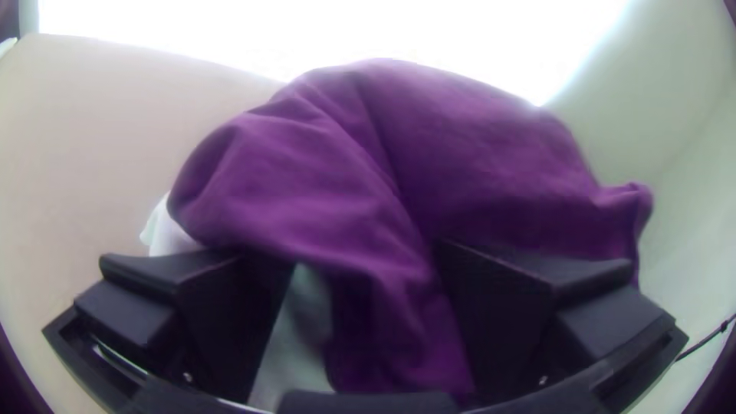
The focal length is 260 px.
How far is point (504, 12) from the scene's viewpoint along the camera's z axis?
1.330ft

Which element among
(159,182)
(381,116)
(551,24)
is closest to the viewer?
(381,116)

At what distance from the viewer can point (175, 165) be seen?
20.1cm

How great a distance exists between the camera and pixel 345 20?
464 mm

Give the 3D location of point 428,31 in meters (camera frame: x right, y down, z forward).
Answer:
(0.122, -0.291, 0.467)

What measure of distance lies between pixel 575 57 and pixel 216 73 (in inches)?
28.29

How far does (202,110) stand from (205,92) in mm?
36

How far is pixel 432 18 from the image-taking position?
0.445 m

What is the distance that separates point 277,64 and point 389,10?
0.249m

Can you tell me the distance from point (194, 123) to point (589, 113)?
28.56 inches

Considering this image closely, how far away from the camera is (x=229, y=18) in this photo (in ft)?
1.446

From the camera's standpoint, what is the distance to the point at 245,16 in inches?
17.64

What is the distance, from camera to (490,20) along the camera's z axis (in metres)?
0.425

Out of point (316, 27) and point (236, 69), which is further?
point (316, 27)

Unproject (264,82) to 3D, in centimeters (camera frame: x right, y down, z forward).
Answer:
(-14.1, -12.6, 32.1)

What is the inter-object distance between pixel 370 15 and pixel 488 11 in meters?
0.240

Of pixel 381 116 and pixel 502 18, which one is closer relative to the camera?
pixel 381 116

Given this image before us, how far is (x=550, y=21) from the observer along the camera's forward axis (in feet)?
1.277

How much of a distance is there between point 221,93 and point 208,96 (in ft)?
0.057

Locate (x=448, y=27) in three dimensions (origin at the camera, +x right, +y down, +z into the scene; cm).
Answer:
(16.1, -29.8, 45.4)

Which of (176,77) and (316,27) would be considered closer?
(176,77)

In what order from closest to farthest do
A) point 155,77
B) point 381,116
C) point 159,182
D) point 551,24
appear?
point 381,116
point 159,182
point 155,77
point 551,24

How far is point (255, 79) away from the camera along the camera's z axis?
0.317 metres
